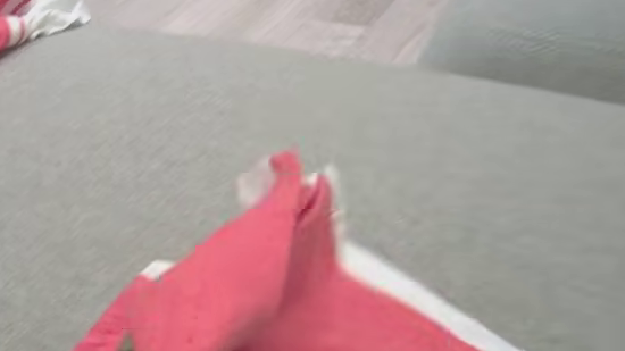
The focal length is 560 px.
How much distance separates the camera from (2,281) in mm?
230

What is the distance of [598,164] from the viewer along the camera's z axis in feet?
0.967

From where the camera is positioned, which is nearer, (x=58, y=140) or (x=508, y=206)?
(x=508, y=206)

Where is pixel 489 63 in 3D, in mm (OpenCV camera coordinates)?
(130, -82, 507)

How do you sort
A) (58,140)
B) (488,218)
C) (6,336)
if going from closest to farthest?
(6,336), (488,218), (58,140)

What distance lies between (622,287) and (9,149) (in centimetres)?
30.4

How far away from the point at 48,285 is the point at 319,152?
5.86 inches

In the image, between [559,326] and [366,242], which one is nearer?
[559,326]

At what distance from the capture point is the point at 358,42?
1.224 m

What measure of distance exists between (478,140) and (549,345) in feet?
0.414

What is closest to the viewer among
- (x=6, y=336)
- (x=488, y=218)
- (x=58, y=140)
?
(x=6, y=336)

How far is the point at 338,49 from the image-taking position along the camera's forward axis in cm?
120.0

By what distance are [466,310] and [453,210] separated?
0.183 ft

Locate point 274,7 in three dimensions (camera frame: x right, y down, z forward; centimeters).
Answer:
(-9.3, -36.6, 136.4)

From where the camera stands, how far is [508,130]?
31.9 centimetres

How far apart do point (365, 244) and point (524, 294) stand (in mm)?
59

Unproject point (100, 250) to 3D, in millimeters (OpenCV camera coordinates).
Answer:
(-95, 32, 243)

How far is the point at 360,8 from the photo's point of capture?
1.333 m

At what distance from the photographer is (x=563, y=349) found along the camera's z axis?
205mm

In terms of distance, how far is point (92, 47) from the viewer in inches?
17.29

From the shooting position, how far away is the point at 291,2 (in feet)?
4.513

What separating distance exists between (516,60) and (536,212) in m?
0.261

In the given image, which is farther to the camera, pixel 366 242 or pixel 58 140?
pixel 58 140
